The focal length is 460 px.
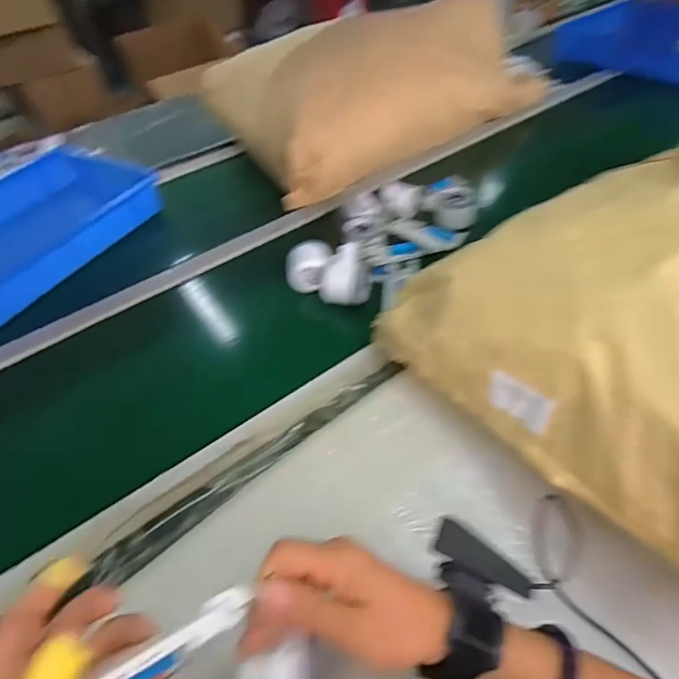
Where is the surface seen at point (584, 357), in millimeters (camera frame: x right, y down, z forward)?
(199, 14, 370)

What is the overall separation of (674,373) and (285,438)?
365 millimetres

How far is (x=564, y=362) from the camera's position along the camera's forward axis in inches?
14.97

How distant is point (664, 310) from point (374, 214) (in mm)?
458

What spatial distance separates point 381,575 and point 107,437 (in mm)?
549

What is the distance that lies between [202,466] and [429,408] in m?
0.255

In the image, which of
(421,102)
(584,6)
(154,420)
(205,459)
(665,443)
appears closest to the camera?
(665,443)

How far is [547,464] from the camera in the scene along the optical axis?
1.284 feet

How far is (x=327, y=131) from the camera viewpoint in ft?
2.796

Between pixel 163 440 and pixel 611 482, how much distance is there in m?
0.631

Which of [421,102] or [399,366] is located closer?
[399,366]

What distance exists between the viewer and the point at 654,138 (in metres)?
1.046

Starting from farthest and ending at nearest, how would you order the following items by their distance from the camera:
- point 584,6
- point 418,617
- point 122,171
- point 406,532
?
point 584,6
point 122,171
point 406,532
point 418,617

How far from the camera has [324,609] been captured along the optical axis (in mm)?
260

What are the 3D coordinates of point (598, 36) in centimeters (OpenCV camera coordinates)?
(68.2, -79.6, 119.8)

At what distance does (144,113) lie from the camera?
1200 millimetres

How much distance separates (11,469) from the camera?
564 millimetres

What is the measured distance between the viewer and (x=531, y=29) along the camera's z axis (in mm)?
1336

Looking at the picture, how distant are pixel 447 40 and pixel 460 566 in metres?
0.794

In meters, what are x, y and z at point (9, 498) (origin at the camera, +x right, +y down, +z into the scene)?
(-0.404, 0.195, 0.558)

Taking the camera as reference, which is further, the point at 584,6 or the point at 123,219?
the point at 584,6

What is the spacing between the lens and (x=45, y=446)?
23.89 inches

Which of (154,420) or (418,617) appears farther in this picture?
(154,420)
